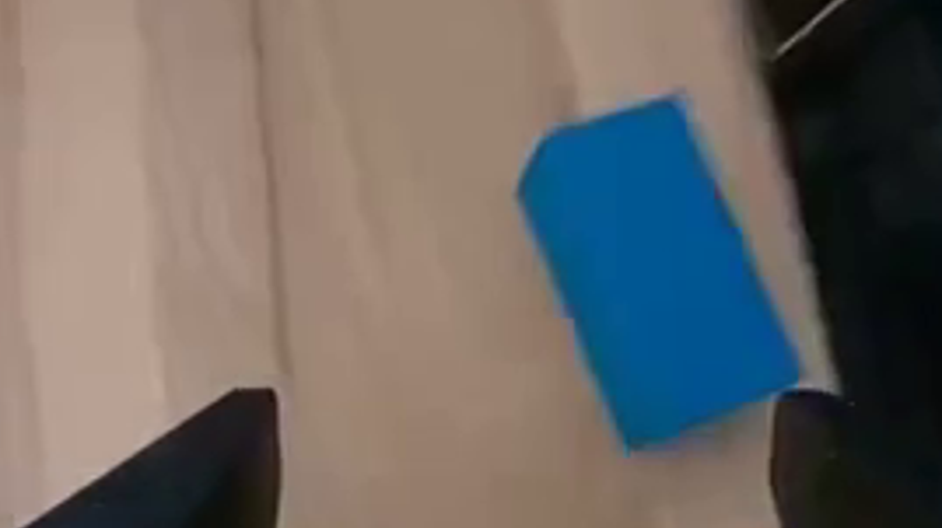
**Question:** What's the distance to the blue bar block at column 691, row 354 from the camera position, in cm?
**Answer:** 20.9 centimeters

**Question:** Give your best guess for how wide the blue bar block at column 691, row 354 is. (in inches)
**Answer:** 1.4 inches

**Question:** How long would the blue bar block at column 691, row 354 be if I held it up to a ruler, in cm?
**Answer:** 6.0 centimeters

